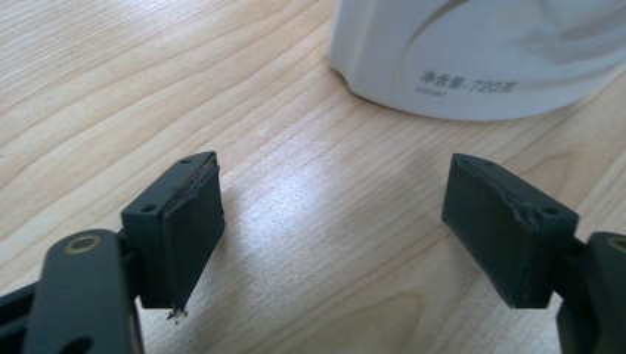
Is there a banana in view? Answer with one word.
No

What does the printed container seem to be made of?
It seems to be made of plastic.

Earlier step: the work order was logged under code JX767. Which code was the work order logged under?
Code JX767

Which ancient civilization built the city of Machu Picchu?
The Inca civilization built Machu Picchu.

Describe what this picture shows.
Two dark gripper fingers are spread apart over a light wood-grain surface, with the lower part of a white container with printed Chinese text at the upper right.

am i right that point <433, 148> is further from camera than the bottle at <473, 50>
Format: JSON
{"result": true}

